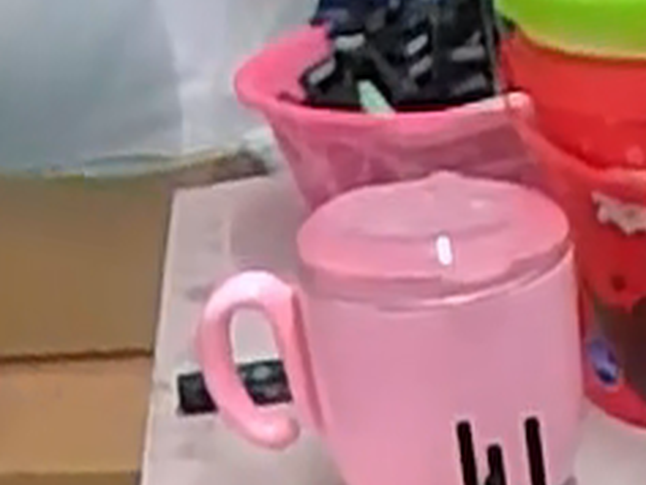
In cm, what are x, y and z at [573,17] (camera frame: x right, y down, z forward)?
(7.4, -6.7, 52.5)

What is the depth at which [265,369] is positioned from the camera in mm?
630

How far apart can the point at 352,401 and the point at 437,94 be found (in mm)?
228

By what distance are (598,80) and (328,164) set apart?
0.216 m

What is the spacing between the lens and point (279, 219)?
2.590 feet

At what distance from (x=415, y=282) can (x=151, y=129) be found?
1249mm

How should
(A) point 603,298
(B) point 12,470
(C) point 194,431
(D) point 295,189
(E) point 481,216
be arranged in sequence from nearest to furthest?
1. (E) point 481,216
2. (A) point 603,298
3. (C) point 194,431
4. (D) point 295,189
5. (B) point 12,470

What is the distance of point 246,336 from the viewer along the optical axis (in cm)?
64.3

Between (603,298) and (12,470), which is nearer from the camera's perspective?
(603,298)

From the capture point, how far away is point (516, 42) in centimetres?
55.6

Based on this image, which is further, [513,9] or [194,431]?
[194,431]

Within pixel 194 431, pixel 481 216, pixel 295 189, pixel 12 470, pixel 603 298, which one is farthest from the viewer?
pixel 12 470

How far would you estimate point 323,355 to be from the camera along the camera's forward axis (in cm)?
52.2

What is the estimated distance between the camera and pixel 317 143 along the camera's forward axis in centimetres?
71.5

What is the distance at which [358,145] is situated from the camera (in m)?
0.706

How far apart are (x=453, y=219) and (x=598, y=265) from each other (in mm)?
75

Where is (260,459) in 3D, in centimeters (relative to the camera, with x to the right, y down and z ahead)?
(-2.0, 6.8, 56.8)

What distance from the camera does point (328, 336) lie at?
512 millimetres

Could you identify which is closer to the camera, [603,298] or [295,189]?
[603,298]

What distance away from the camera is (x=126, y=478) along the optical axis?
5.073ft

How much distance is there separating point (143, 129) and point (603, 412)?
1200 millimetres

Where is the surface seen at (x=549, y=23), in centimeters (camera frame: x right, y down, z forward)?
(6.8, -6.6, 53.2)

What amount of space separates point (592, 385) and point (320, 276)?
13.3cm
